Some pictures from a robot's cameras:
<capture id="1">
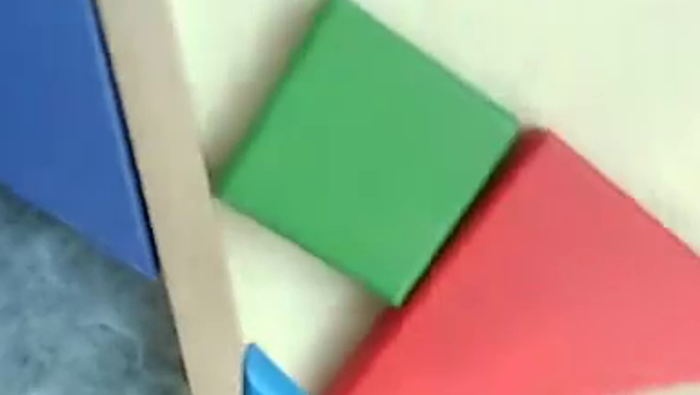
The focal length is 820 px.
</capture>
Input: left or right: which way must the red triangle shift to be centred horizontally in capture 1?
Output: left
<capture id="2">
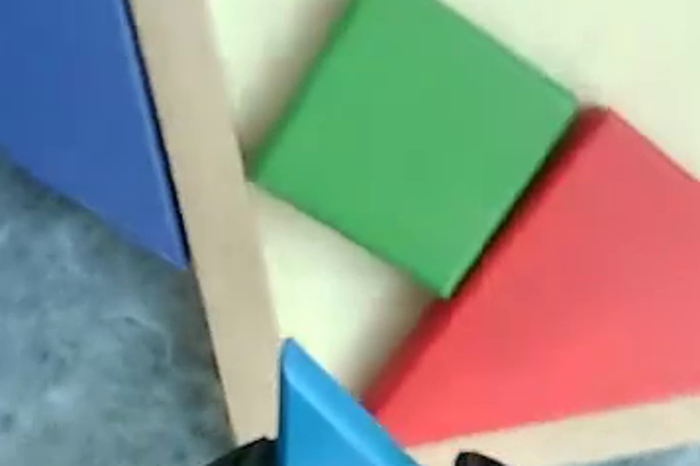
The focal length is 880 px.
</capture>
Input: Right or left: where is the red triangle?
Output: right
